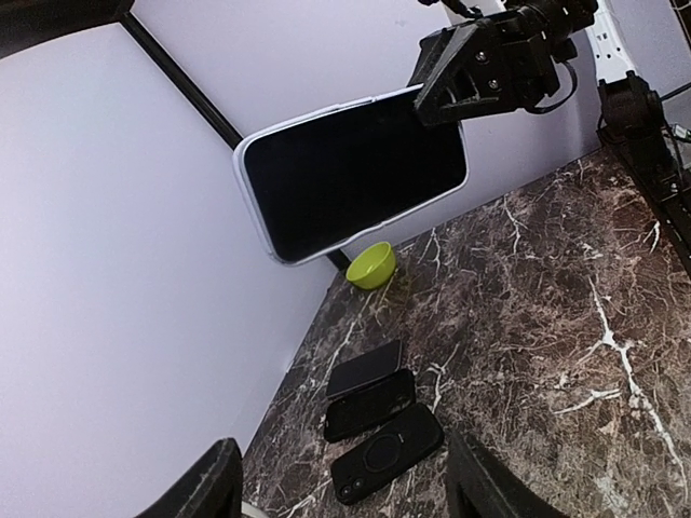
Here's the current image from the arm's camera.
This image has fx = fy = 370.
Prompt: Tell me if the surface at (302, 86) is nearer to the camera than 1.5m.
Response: yes

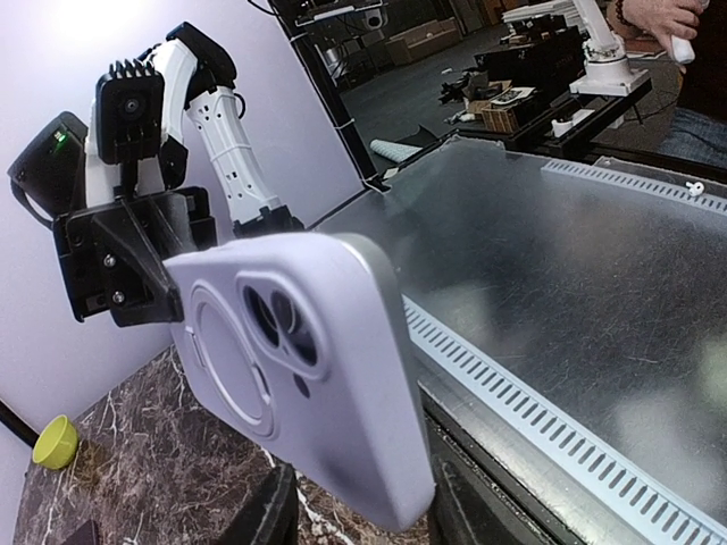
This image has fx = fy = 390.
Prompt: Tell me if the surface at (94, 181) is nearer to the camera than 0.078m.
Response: no

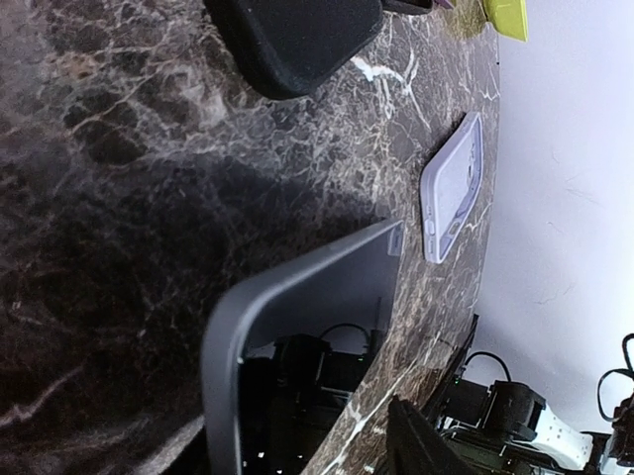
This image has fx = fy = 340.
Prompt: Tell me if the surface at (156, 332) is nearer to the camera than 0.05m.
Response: no

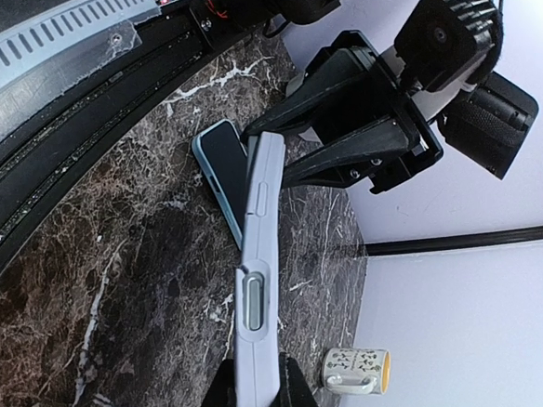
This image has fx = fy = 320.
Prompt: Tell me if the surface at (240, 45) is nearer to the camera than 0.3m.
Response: no

